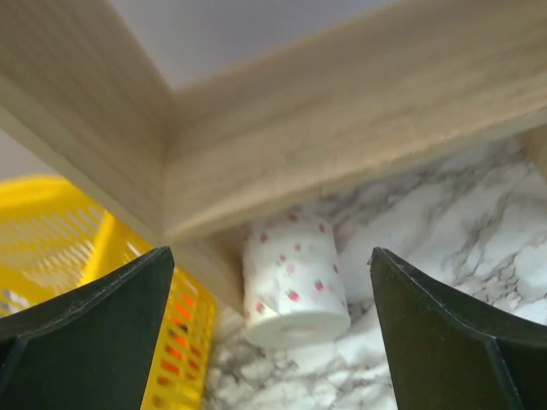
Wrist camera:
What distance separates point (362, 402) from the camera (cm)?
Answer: About 39.5 centimetres.
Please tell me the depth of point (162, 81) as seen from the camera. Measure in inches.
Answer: About 16.7 inches.
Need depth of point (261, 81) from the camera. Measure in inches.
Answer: About 15.4 inches.
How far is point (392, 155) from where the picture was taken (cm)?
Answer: About 28.3 centimetres.
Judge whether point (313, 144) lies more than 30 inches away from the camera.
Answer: No.
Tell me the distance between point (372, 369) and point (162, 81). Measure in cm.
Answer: About 37.8 centimetres.
